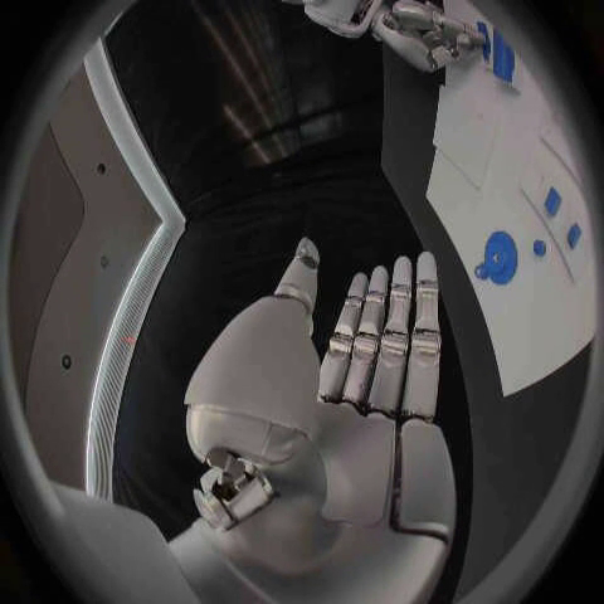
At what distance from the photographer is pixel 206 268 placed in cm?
102.7

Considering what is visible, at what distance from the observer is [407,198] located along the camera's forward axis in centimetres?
38.8

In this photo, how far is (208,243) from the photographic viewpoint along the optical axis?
1153 millimetres

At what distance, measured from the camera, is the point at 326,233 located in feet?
2.904

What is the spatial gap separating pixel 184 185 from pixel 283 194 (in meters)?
1.034

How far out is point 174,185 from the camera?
1.241m

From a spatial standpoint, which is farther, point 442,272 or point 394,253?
point 394,253

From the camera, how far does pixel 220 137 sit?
937 millimetres

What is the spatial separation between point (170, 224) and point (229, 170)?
2.522 feet

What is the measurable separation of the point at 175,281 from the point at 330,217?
117.3 cm

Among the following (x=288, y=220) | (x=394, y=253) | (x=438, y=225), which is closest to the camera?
(x=438, y=225)

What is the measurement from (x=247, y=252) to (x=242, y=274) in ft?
0.450

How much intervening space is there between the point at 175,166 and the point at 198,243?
684 mm

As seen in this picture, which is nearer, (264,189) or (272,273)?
(272,273)

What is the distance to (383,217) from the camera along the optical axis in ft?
2.758

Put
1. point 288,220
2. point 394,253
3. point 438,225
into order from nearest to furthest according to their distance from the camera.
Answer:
1. point 438,225
2. point 394,253
3. point 288,220

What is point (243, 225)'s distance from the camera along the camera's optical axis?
43.81 inches

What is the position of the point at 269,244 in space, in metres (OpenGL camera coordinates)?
(-0.204, 0.270, -0.958)

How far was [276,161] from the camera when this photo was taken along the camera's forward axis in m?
1.073

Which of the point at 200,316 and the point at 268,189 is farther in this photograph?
the point at 268,189

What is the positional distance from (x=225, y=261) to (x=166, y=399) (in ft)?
2.458

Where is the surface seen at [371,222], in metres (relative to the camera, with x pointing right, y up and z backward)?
(0.360, 0.349, -0.845)

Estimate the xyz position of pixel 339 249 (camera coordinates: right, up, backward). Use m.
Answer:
(0.168, 0.210, -0.819)
